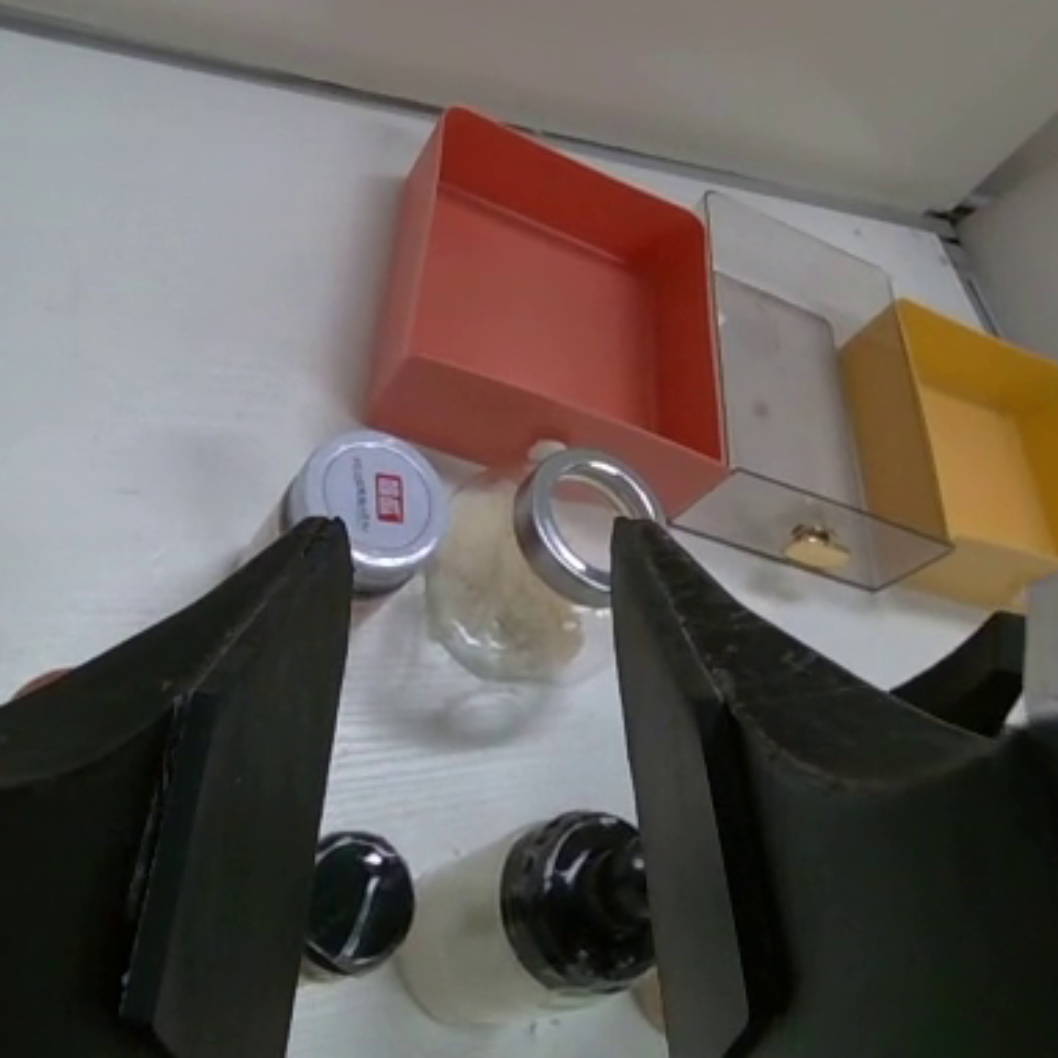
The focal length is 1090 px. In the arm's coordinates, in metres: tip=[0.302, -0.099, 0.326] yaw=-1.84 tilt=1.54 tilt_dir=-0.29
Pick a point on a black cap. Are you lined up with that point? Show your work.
Black cap: pixel (363, 893)
Spot straight below the gripper: (88, 951)
Error right in the image ~ 0.063 m
Error up in the image ~ 0.004 m
Image right, in the arm's axes = (cos(yaw), sin(yaw)) = (cos(-1.84), sin(-1.84)) = (-0.266, -0.964)
Image up, in the arm's axes = (-sin(yaw), cos(yaw)) = (0.964, -0.266)
Move = error right * image right + error up * image up = 0.063 * (-0.266, -0.964) + 0.004 * (0.964, -0.266) = (-0.013, -0.062) m
Goal = tip + move = (0.302, -0.099) + (-0.013, -0.062) = (0.289, -0.161) m
Distance to move = sqrt((-0.013)**2 + (-0.062)**2) = 0.063 m
Lined up (within 0.02 m)? 0.063 >= 0.02, so no
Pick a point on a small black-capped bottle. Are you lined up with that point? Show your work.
Small black-capped bottle: pixel (529, 929)
Spot straight below the gripper: (88, 951)
Error right in the image ~ 0.123 m
Error up in the image ~ 0.001 m
Image right, in the arm's axes = (cos(yaw), sin(yaw)) = (cos(-1.84), sin(-1.84)) = (-0.266, -0.964)
Image up, in the arm's axes = (-sin(yaw), cos(yaw)) = (0.964, -0.266)
Move = error right * image right + error up * image up = 0.123 * (-0.266, -0.964) + 0.001 * (0.964, -0.266) = (-0.032, -0.119) m
Goal = tip + move = (0.302, -0.099) + (-0.032, -0.119) = (0.270, -0.218) m
Distance to move = sqrt((-0.032)**2 + (-0.119)**2) = 0.123 m
Lined up (within 0.02 m)? 0.123 >= 0.02, so no
